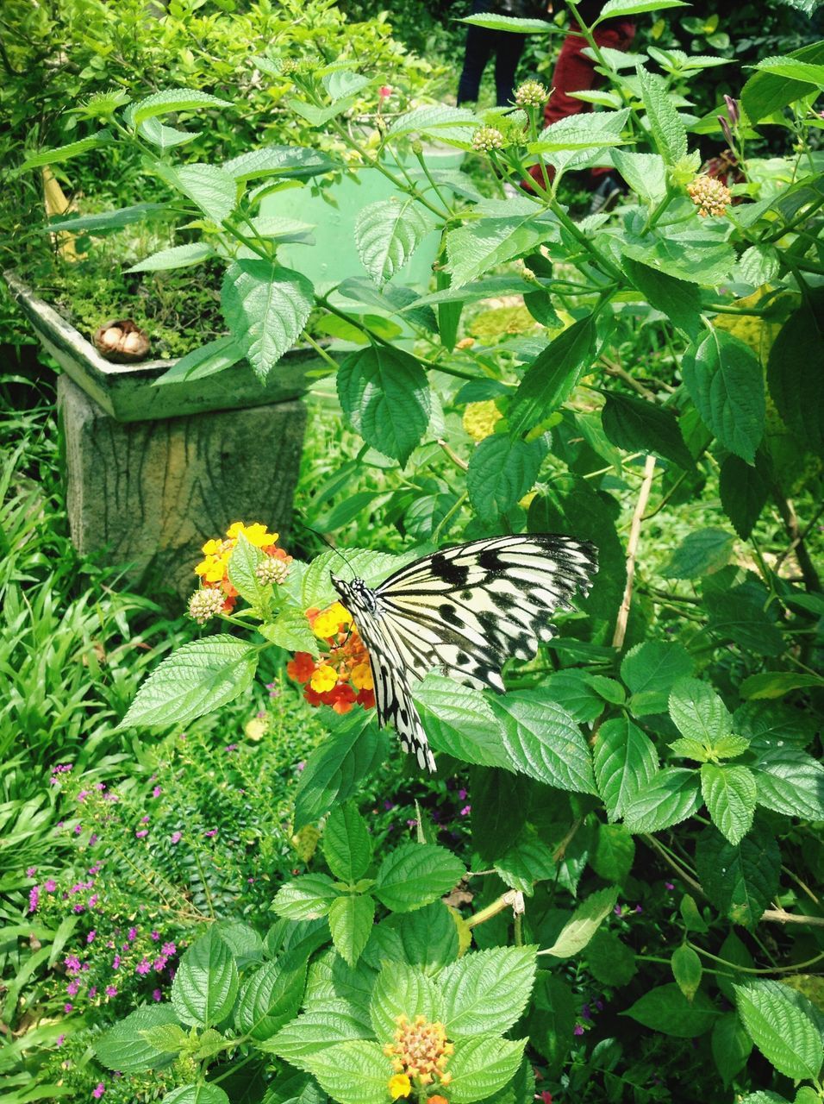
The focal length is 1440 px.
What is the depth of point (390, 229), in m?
0.421
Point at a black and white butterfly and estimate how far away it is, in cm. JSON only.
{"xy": [462, 617], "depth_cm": 43.0}
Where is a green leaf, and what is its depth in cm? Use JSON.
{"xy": [193, 682], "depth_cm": 39.4}
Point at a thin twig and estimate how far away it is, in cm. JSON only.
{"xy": [632, 551], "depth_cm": 53.3}
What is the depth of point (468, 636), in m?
0.429
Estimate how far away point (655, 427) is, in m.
0.449
